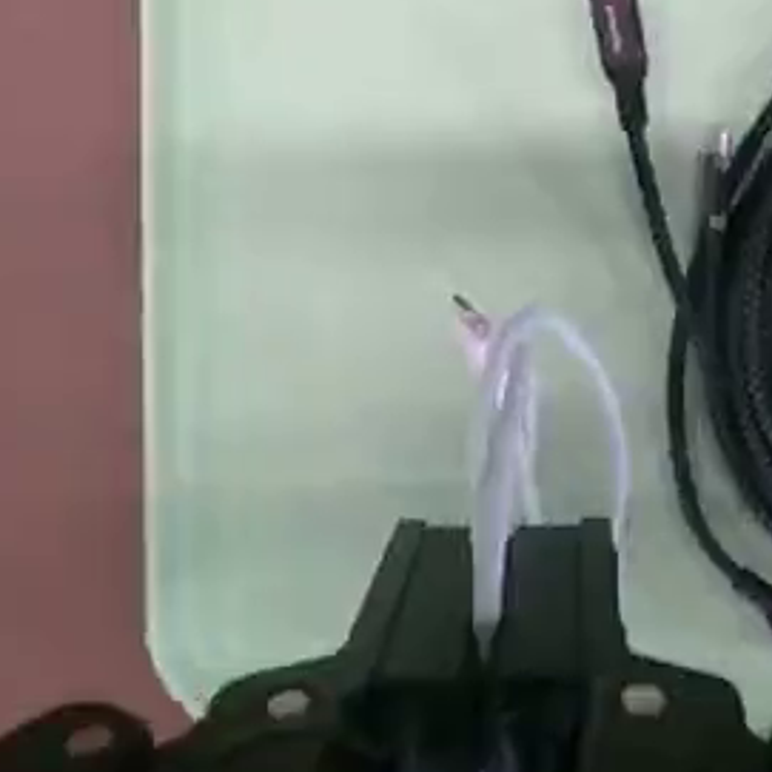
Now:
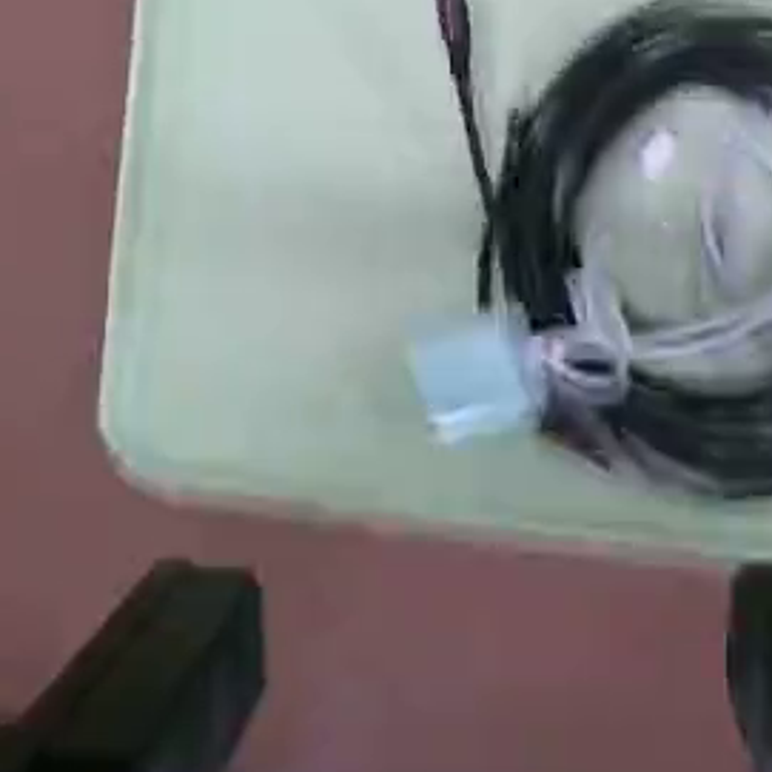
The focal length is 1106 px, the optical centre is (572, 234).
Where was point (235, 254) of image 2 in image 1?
[314, 401]
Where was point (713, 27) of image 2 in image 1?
out of view
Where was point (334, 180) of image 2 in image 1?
[450, 284]
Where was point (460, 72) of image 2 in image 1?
[631, 109]
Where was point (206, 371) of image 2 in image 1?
[288, 568]
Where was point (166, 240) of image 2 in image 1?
[215, 388]
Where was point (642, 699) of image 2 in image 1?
out of view
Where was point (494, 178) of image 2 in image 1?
[685, 262]
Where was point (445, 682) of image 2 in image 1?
out of view
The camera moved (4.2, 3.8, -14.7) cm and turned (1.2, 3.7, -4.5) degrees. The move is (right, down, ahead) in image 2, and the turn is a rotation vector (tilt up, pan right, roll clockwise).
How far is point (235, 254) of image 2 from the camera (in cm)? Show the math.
Same point in image 1: (314, 401)
Lens distortion: small
Corrected for the turn = (314, 401) rotated by (-1.2, -3.7, 4.5) degrees = (223, 404)
Shift in y = 404 - 254 = 150 px
Pixels from centre = 404 - 234 = 170 px
Depth = (focal length · move down - pixels from centre · move ahead) / shift = (1106 · 3.8 - 170 · (-14.7)) / 150 = (4202.8 - (-2499)) / 150 = 6701.8 / 150 = 44.7 cm
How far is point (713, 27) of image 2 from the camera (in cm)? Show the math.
Same point in image 1: out of view, so can't triangulate
Depth ≈ 43.5 cm
